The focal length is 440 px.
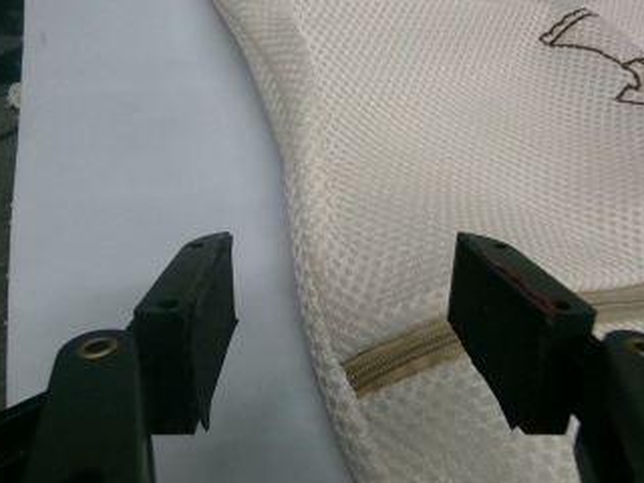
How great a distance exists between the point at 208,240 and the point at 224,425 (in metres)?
0.059

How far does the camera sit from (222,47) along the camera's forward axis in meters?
0.213

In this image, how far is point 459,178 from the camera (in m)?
0.186

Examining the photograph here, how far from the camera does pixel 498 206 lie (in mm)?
180

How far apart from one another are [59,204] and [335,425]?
0.397 ft

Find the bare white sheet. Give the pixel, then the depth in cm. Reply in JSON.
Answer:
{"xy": [127, 149], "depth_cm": 17.0}

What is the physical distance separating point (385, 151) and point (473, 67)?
0.283ft

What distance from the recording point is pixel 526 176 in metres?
0.193

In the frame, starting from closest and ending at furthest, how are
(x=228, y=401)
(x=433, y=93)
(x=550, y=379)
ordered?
(x=550, y=379), (x=228, y=401), (x=433, y=93)

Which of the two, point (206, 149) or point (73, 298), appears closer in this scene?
point (73, 298)

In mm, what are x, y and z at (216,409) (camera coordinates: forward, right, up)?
(125, -31, -49)

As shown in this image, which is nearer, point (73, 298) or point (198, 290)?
point (198, 290)

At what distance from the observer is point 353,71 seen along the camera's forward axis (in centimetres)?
21.5

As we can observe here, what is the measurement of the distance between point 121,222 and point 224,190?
39 mm

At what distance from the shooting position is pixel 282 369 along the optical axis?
5.25 inches

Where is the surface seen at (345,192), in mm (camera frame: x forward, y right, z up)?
(172, 9, 19)

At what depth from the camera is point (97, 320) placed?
13.2cm

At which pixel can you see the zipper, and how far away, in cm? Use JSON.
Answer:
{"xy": [399, 355], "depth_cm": 13.4}

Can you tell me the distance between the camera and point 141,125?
178 mm
